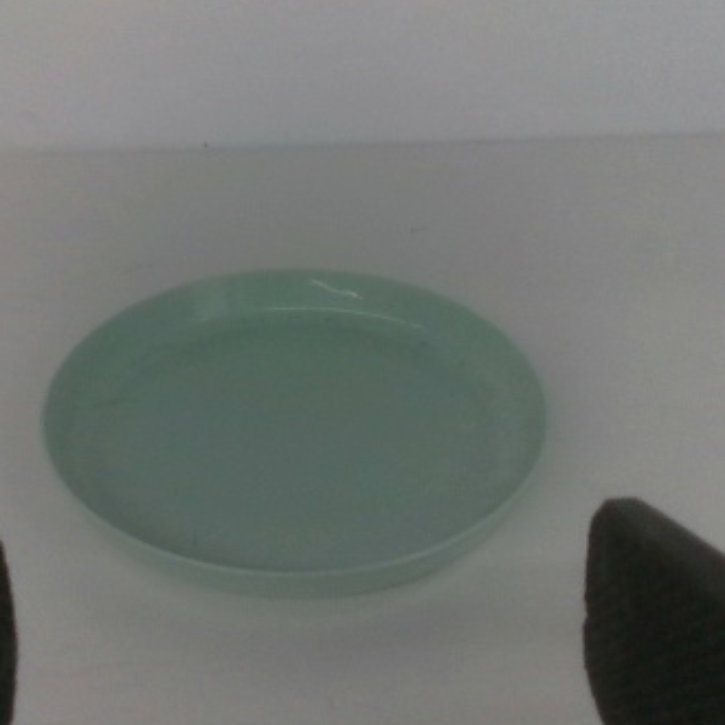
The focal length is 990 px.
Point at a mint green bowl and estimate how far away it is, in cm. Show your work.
Location: (297, 407)
Edges: (45, 432), (543, 432)
Span in the image = 543 − 45 = 498 px
Actual span ≈ 18.3 cm
Distance from the camera = focal length × actual span ÷ span in the image = 990 × 18.3 ÷ 498 = 36.4 cm
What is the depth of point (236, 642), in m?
0.29
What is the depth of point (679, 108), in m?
0.62
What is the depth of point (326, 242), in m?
0.52
